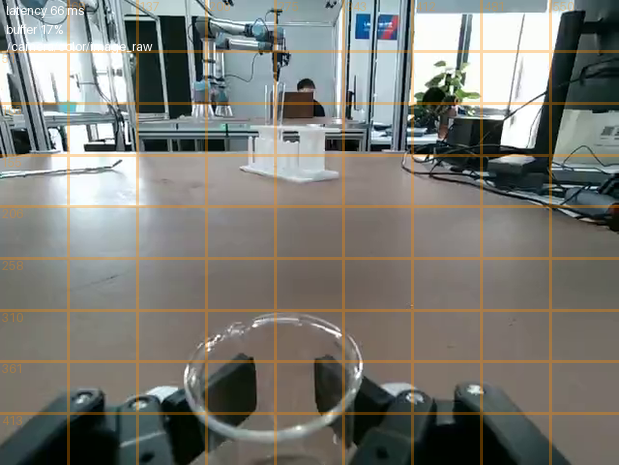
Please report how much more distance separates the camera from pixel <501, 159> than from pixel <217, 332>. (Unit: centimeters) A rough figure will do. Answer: 53 centimeters.
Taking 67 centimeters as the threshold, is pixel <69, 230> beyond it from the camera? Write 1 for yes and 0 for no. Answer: 0
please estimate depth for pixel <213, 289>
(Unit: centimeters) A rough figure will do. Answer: 28 centimeters.
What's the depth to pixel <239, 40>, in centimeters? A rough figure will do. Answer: 245 centimeters.
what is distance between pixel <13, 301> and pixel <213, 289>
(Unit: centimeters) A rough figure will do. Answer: 13 centimeters.
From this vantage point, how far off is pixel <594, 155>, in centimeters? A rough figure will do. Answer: 104 centimeters.
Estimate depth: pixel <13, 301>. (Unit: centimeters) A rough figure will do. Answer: 25 centimeters.
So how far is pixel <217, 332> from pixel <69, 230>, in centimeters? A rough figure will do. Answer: 29 centimeters.
